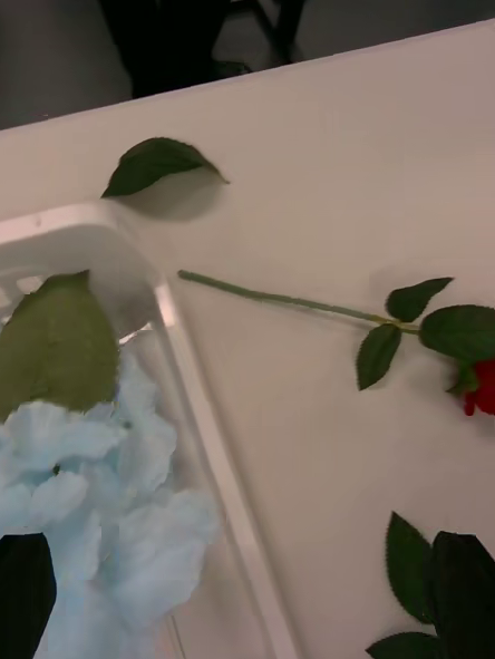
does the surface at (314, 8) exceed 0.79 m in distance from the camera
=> Yes.
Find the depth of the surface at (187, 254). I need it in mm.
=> ~385 mm.
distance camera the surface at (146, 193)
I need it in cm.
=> ~39.8 cm.
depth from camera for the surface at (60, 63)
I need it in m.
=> ~1.337 m.
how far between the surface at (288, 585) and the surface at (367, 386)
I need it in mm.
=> ~160 mm.
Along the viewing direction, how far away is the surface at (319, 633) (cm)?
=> ~30.8 cm.
